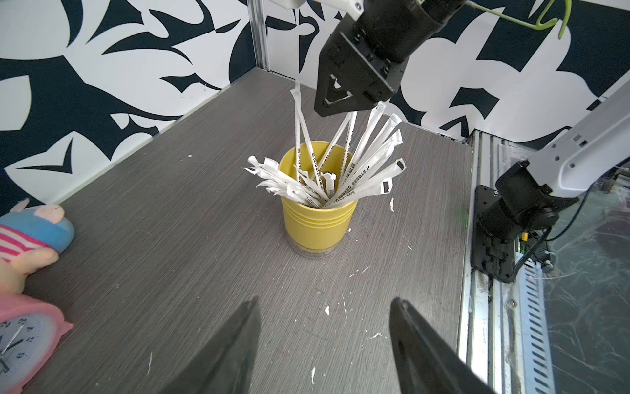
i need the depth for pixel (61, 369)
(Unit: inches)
roughly 10.8 inches
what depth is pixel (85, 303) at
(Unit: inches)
roughly 12.4 inches
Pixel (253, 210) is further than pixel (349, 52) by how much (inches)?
roughly 9.8 inches
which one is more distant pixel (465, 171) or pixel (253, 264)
pixel (465, 171)
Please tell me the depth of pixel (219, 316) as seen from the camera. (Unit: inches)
roughly 12.6 inches
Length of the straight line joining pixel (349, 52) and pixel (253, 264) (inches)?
roughly 12.7 inches
